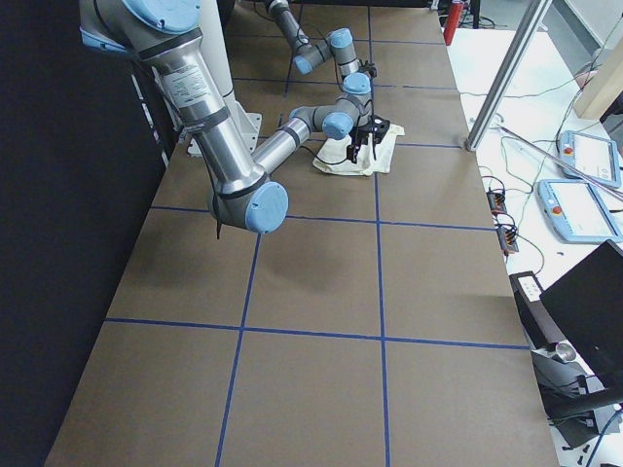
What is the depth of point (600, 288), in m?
0.82
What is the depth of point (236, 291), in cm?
108.7
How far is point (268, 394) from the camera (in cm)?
92.3
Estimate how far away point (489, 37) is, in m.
2.17
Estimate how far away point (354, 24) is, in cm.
203.5
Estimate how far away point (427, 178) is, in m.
1.35
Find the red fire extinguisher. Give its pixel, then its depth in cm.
(455, 15), 196.4 cm
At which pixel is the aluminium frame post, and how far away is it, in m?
(503, 73), 1.164 m
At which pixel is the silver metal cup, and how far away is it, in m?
(565, 350), 1.066 m
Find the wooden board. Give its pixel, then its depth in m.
(604, 87), 1.589 m
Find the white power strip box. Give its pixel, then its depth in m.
(531, 289), 1.131 m
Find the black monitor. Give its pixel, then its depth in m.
(587, 302), 0.864 m
